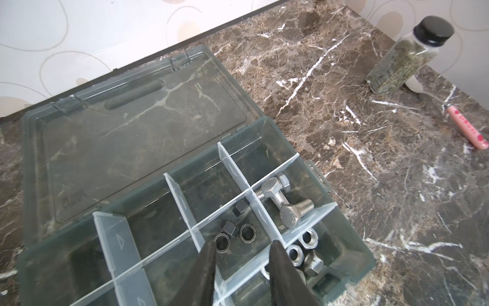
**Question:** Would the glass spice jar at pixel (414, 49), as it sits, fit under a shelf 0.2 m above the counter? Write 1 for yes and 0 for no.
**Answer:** 1

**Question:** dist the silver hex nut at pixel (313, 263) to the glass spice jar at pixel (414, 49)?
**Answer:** 0.315 m

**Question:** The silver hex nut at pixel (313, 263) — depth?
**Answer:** 0.193 m

